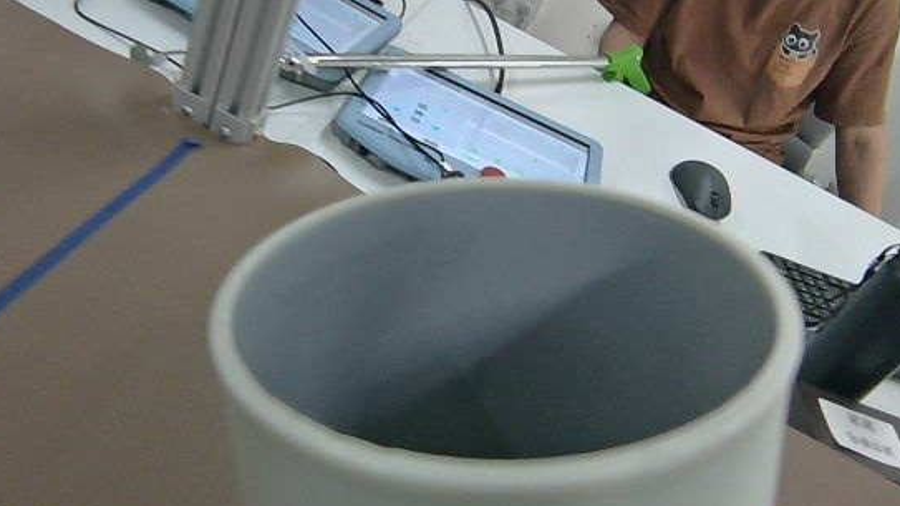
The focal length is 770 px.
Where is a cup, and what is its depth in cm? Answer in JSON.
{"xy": [469, 365], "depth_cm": 15.6}
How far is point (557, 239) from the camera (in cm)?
14.4
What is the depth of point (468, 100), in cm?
93.5
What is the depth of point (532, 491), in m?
0.08
